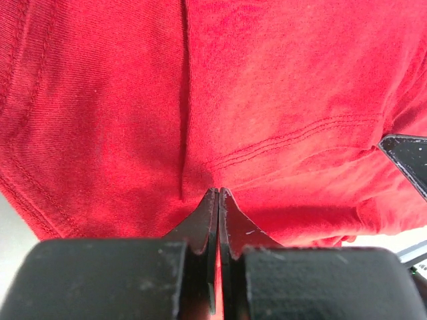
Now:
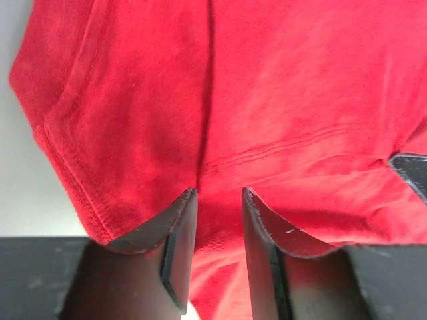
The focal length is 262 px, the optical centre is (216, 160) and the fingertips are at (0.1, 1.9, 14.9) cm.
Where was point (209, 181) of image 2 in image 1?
[192, 189]
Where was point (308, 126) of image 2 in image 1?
[298, 121]
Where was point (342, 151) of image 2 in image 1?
[334, 145]
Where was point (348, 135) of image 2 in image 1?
[340, 128]
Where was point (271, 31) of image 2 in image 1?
[255, 20]
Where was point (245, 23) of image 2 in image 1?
[224, 13]
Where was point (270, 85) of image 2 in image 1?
[256, 81]
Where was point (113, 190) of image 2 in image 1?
[81, 210]
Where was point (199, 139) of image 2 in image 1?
[180, 144]
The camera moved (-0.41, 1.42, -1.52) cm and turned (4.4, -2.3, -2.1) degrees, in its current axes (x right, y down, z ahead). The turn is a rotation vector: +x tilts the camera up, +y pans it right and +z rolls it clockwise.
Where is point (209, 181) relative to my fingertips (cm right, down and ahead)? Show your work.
In image 1: (192, 189)
Lens distortion: small
Corrected for the turn = (192, 189) rotated by (-4.4, 2.3, 2.1) degrees = (201, 209)
Shift in y = 209 - 181 = 28 px
Pixels from centre = 209 - 160 = 49 px
Depth = (focal length * move down - pixels from centre * move ahead) / shift = (262 * 1.42 - 49 * (-1.52)) / 28 = (372.04 - (-74.48)) / 28 = 446.52 / 28 = 15.9 cm
Right of the camera = (x - centre x) * depth / focal length = (209 - 216) * 15.9 / 262 = -0.4 cm
Down from the camera = (y - centre y) * depth / focal length = (181 - 160) * 15.9 / 262 = 1.3 cm
Offset = (right, down, depth) - fingertips = (-0.4, 1.3, 15.9) - (0.1, 1.9, 14.9) = (-0.5, -0.6, 1.0) cm
Between the fingers? maybe
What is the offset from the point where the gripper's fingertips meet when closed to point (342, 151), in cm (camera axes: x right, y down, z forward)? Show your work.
In image 1: (334, 145)
Lens distortion: small
Corrected for the turn = (334, 145) rotated by (-4.4, 2.3, 2.1) degrees = (347, 170)
Shift in y = 170 - 151 = 19 px
Pixels from centre = 170 - 160 = 10 px
Depth = (focal length * move down - pixels from centre * move ahead) / shift = (262 * 1.42 - 10 * (-1.52)) / 19 = (372.04 - (-15.2)) / 19 = 387.24 / 19 = 20.4 cm
Right of the camera = (x - centre x) * depth / focal length = (342 - 216) * 20.4 / 262 = 9.8 cm
Down from the camera = (y - centre y) * depth / focal length = (151 - 160) * 20.4 / 262 = -0.7 cm
Offset = (right, down, depth) - fingertips = (9.8, -0.7, 20.4) - (0.1, 1.9, 14.9) = (9.7, -2.6, 5.5) cm
Between the fingers? no
